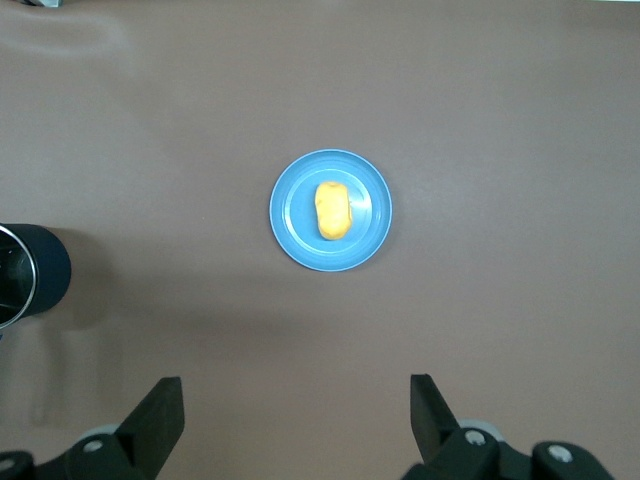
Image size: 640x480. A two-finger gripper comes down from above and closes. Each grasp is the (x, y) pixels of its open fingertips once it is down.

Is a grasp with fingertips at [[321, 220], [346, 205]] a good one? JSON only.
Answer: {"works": false, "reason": "too_narrow"}

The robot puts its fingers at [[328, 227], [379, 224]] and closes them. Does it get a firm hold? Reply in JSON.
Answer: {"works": false, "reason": "finger_hits_object"}

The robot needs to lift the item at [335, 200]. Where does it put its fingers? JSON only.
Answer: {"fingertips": [[311, 213], [356, 209]]}

